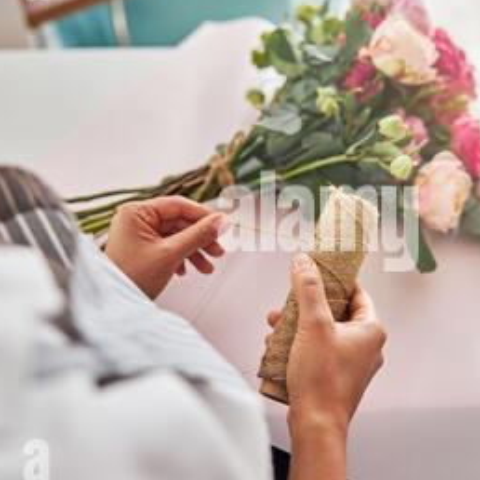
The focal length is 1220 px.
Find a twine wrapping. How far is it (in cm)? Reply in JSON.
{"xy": [335, 274], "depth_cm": 97.7}
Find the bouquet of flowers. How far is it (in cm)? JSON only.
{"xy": [371, 125], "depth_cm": 110.5}
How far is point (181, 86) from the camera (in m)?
1.285
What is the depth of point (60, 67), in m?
1.324
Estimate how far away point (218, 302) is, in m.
1.009
